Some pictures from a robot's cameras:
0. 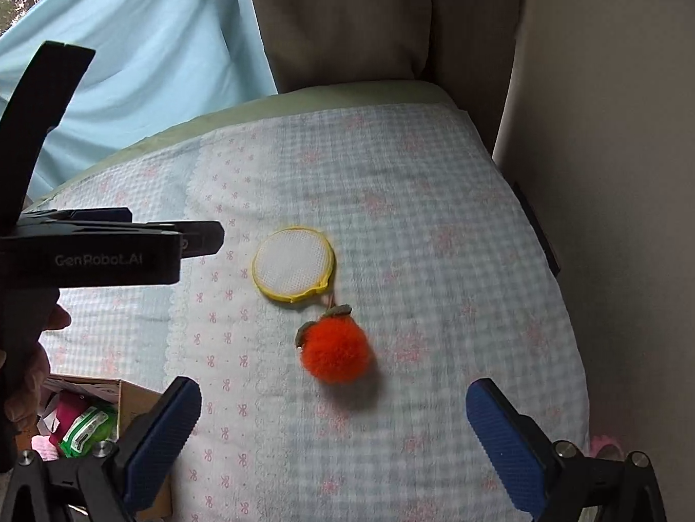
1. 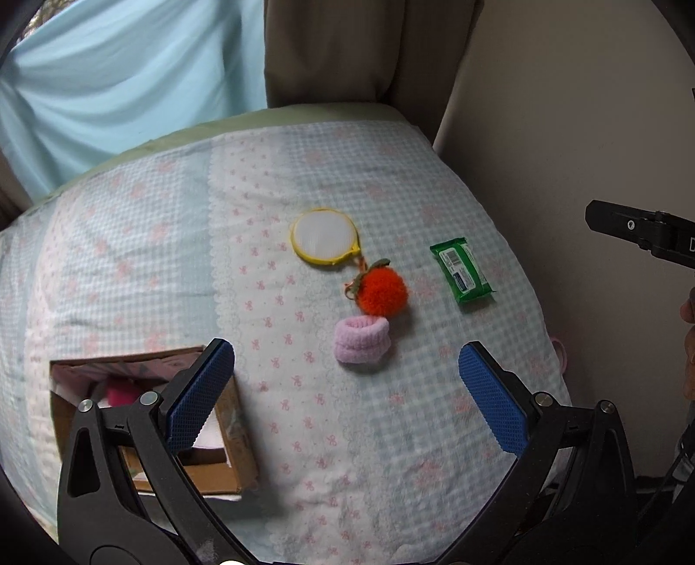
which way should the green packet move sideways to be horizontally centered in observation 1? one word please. Left.
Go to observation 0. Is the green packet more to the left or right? Left.
